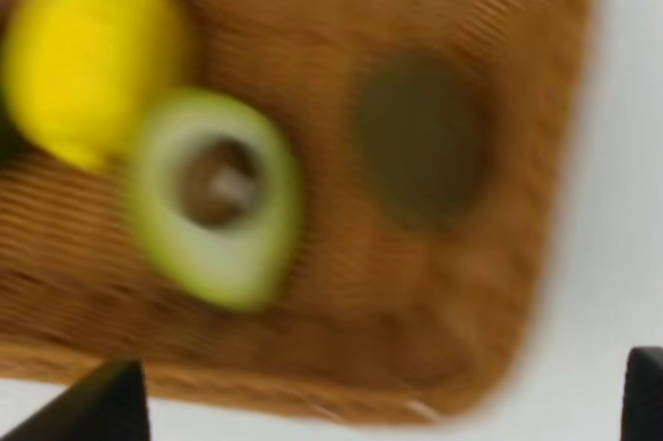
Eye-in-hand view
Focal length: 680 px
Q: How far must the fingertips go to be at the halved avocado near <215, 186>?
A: 16.4 cm
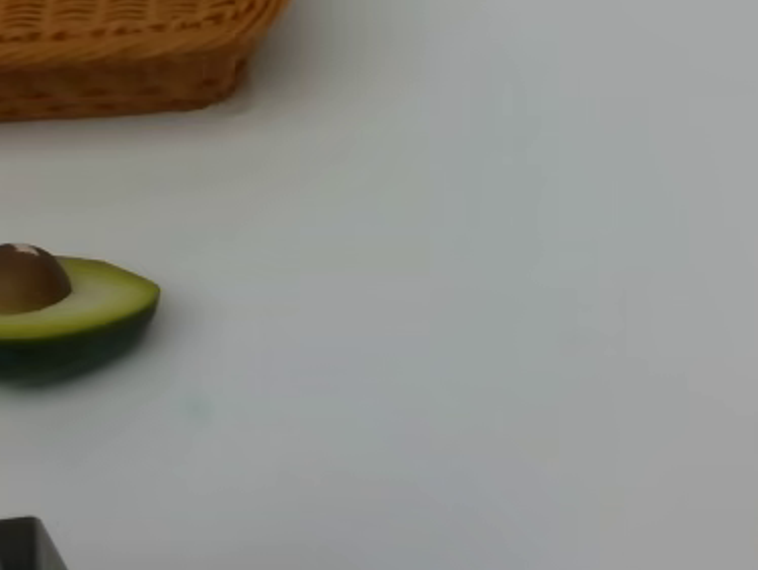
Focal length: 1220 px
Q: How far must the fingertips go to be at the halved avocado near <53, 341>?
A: 32.0 cm
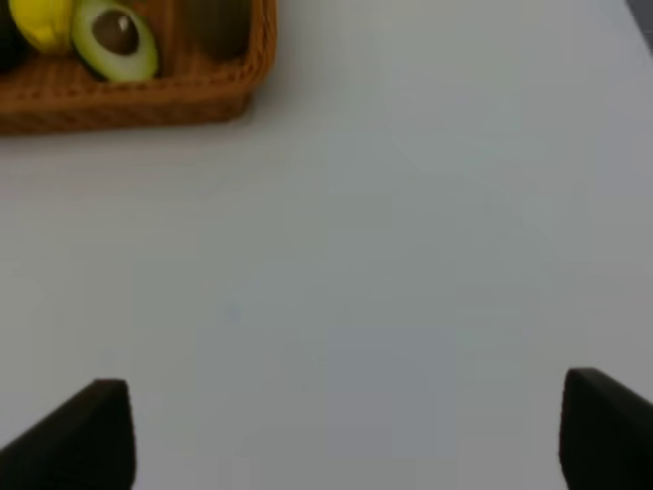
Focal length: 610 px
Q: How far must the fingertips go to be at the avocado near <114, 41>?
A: 43.5 cm
